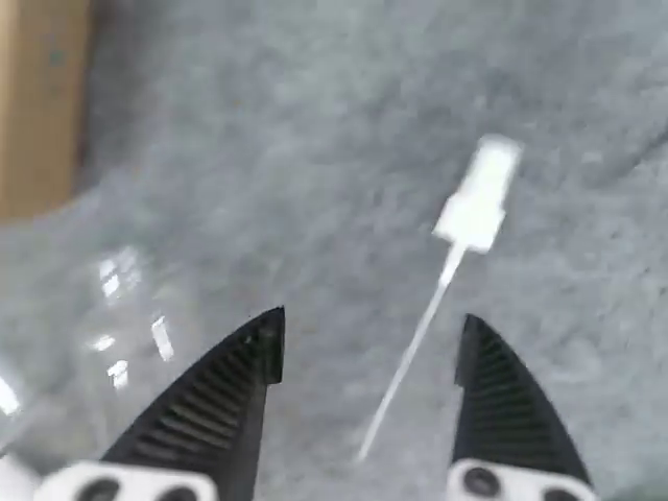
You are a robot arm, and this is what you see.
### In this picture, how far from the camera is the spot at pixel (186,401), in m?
0.095

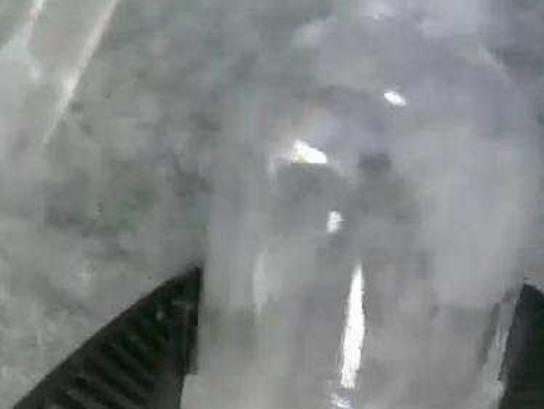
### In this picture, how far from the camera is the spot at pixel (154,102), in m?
0.108

